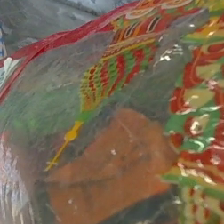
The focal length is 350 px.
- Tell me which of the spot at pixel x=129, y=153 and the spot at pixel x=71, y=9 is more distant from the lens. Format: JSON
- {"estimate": "spot at pixel x=71, y=9"}
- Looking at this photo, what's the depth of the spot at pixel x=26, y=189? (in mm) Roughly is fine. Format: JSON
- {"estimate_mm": 71}
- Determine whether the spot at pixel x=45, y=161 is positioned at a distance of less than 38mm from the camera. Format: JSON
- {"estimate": false}
